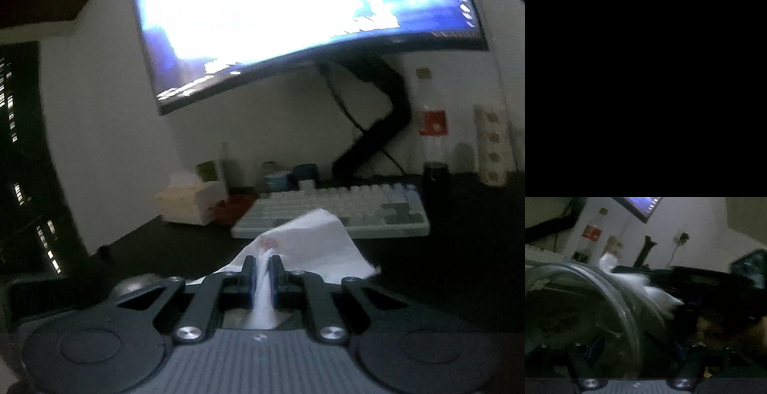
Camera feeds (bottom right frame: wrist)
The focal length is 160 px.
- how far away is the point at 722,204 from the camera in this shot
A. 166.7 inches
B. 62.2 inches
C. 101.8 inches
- B
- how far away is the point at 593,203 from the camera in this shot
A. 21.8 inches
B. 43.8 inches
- A
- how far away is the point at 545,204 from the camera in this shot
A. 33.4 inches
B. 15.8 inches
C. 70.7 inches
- B
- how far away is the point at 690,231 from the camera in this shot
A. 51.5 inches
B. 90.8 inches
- A
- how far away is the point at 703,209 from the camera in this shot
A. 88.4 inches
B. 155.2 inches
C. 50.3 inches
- C
